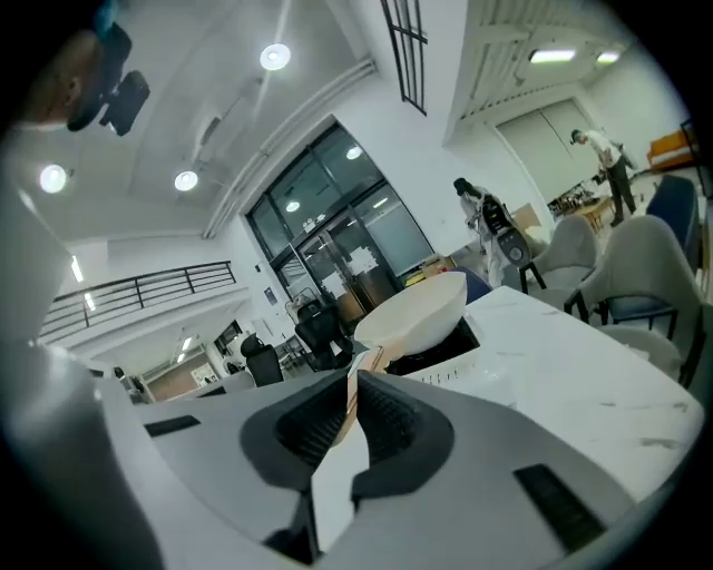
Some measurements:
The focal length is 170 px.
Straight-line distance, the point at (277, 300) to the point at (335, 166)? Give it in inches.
134.4 inches or so.
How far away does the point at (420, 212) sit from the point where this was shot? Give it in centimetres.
Around 259.5 centimetres.
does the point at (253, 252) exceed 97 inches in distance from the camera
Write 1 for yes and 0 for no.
1
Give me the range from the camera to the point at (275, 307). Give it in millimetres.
Somewhere near 4112 millimetres.
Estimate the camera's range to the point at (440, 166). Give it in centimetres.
The point at (440, 166) sits about 228.3 centimetres away.
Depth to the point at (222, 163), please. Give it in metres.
Roughly 2.936 metres from the viewpoint.
